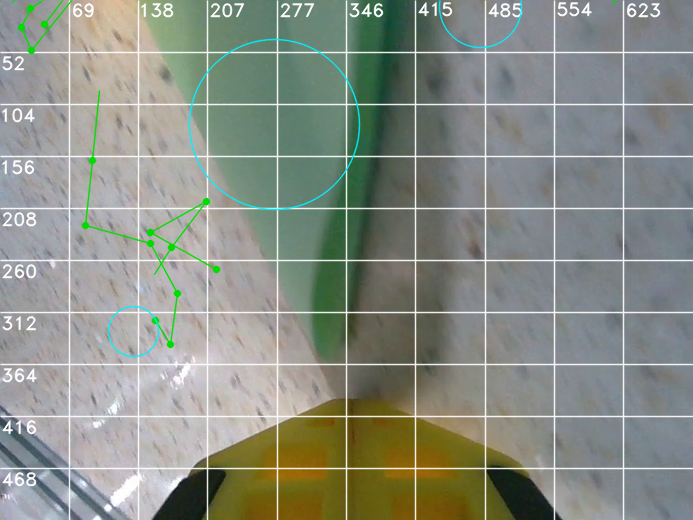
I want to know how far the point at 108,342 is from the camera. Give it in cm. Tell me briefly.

The point at 108,342 lies at roughly 14.7cm from the camera.

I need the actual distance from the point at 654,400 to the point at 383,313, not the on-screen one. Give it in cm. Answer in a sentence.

The point at 654,400 and the point at 383,313 sit about 4.5cm from each other.

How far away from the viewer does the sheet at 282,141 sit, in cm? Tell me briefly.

The sheet at 282,141 is at a depth of 7.8cm.

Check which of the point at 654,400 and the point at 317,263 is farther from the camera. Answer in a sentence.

Between the point at 654,400 and the point at 317,263, the object deeper in the scene is the point at 317,263.

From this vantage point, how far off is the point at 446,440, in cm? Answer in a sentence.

From the viewpoint of this photo, the point at 446,440 is 7.1cm away.

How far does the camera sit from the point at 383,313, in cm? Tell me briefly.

The depth of the point at 383,313 is 8.3cm.

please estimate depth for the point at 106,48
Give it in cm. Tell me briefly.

Measured from the camera, the point at 106,48 is 10.1cm away.

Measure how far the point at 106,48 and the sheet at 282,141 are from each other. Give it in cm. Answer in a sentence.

From the point at 106,48 to the sheet at 282,141 it is 6.0cm.

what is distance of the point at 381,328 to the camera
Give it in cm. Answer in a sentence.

In this image, the depth of the point at 381,328 is roughly 8.4cm.

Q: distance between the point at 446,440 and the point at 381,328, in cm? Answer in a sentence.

Taking depth into account, the point at 446,440 and the point at 381,328 are 2.4cm apart.

